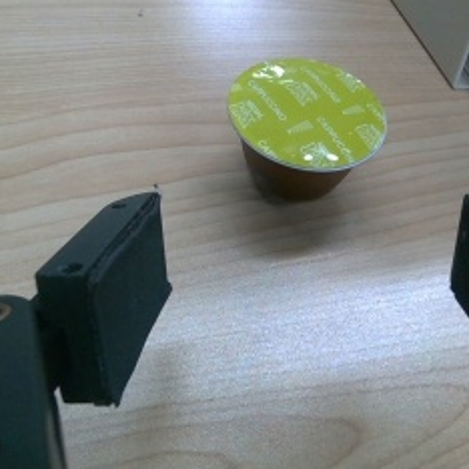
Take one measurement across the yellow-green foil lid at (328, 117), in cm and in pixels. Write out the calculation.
Physical span ≈ 5.2 cm
Edges: (230, 101), (386, 127)
Span in the image = √((386 − 230)² + (127 − 101)²) = 158 px
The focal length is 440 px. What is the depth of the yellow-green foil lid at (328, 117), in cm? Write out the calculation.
Distance = focal length × physical span ÷ span in the image = 440 × 5.2 ÷ 158 = 14.5 cm
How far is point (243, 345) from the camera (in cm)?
13.5
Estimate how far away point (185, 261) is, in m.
0.148
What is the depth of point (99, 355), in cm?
7.3
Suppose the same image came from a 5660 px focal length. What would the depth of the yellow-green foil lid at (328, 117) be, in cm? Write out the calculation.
Distance = focal length × physical span ÷ span in the image = 5660 × 5.2 ÷ 158 = 186.3 cm
